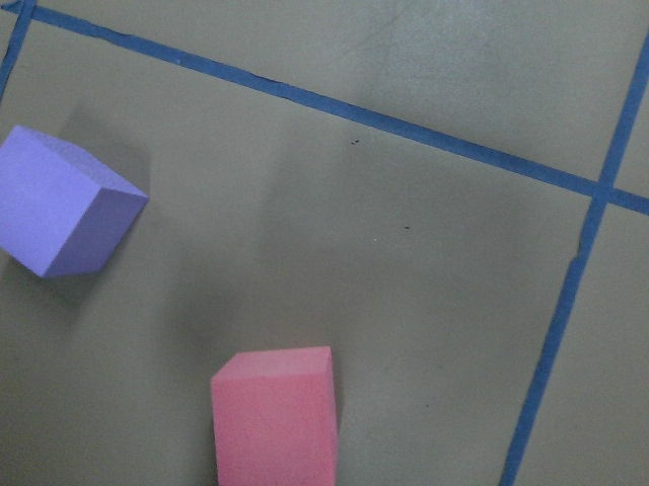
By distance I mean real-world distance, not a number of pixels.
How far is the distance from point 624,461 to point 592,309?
9.8cm

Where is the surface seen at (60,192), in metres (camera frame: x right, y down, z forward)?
(-0.141, -0.026, 0.249)

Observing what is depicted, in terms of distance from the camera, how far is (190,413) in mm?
306

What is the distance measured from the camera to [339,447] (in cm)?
30.1

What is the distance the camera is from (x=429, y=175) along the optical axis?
30.1cm

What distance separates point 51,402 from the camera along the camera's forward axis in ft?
1.018

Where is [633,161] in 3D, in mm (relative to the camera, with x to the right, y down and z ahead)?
(194, -51, 295)

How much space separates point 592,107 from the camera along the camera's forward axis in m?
0.297

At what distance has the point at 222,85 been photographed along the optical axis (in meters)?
0.308

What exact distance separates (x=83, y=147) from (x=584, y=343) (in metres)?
0.349

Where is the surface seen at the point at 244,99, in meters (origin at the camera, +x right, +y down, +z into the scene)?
(-0.053, -0.093, 0.307)

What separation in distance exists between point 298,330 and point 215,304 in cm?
5.7

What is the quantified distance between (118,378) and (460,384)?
0.223 metres

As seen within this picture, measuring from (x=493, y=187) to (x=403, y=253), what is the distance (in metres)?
0.071

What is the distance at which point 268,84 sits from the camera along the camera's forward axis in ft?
1.006

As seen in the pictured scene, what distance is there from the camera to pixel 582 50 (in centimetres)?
29.7

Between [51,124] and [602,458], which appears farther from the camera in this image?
[51,124]

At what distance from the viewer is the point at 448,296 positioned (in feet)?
0.982

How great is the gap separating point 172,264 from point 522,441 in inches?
9.90
